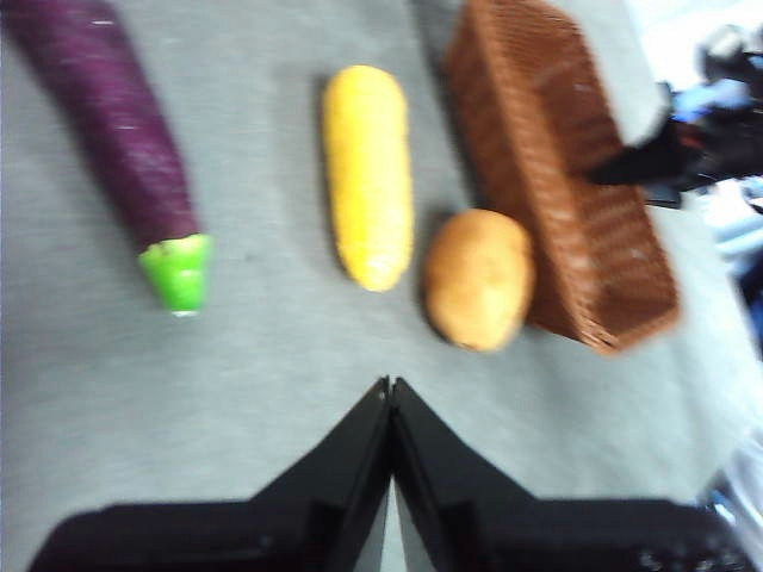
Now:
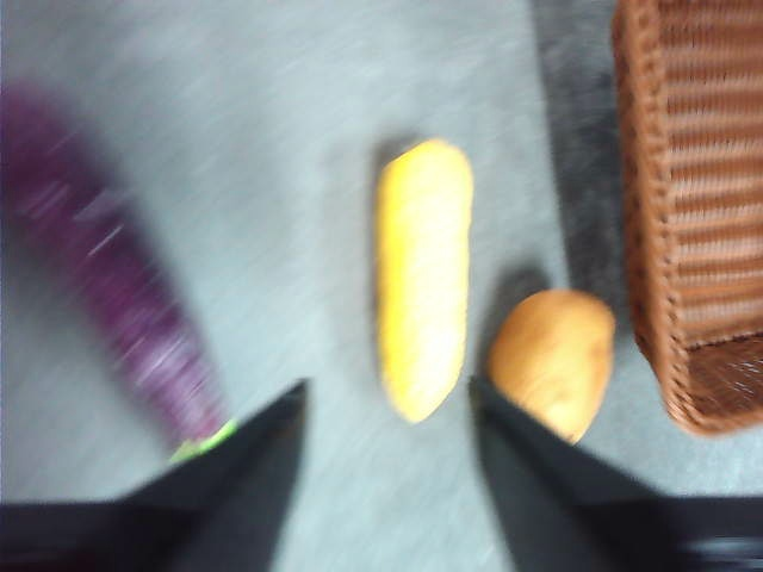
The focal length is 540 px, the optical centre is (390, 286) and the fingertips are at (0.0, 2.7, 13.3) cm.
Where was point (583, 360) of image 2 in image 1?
[506, 250]
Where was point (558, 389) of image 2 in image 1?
[489, 272]
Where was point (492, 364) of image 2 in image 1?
[429, 267]
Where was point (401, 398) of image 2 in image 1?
[360, 265]
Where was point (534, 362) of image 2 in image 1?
[466, 254]
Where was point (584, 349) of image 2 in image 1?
[506, 242]
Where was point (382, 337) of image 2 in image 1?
[337, 215]
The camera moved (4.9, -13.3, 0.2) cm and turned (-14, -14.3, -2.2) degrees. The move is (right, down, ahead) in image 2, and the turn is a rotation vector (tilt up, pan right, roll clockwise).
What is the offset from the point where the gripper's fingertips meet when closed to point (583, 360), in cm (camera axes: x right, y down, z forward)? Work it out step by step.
In image 1: (506, 250)
Lens distortion: small
With the camera's turn undone = (506, 250) rotated by (14, 14.3, 2.2) degrees = (673, 110)
Disparity in y = 110 − 360 = -250 px
Pixels from centre = 110 − 286 = -176 px
Depth = (focal length × move down − pixels from centre × move ahead) ÷ disparity = (540 × (-13.3) − (-176) × 0.2) ÷ (-250) = (-7182 − (-35.2)) ÷ (-250) = -7146.8 ÷ (-250) = 28.6 cm
Right of the camera = (x − centre x) × depth ÷ focal length = (583 − 390) × 28.6 ÷ 540 = 10.2 cm
Down from the camera = (y − centre y) × depth ÷ focal length = (360 − 286) × 28.6 ÷ 540 = 3.9 cm
From the fingertips = (right, down, depth) − fingertips = (10.2, 3.9, 28.6) − (0.0, 2.7, 13.3) = (10.2, 1.2, 15.3) cm
Would the fingertips close on that exact spot? no
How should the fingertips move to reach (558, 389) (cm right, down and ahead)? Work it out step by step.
In image 1: (489, 272)
Lens distortion: small
With the camera's turn undone = (489, 272) rotated by (14, 14.3, 2.2) degrees = (649, 136)
Disparity in y = 136 − 389 = -253 px
Pixels from centre = 136 − 286 = -150 px
Depth = (focal length × move down − pixels from centre × move ahead) ÷ disparity = (540 × (-13.3) − (-150) × 0.2) ÷ (-253) = (-7182 − (-30)) ÷ (-253) = -7152 ÷ (-253) = 28.3 cm
Right of the camera = (x − centre x) × depth ÷ focal length = (558 − 390) × 28.3 ÷ 540 = 8.8 cm
Down from the camera = (y − centre y) × depth ÷ focal length = (389 − 286) × 28.3 ÷ 540 = 5.4 cm
From the fingertips = (right, down, depth) − fingertips = (8.8, 5.4, 28.3) − (0.0, 2.7, 13.3) = (8.8, 2.7, 15.0) cm
Would the fingertips close on that exact spot? no
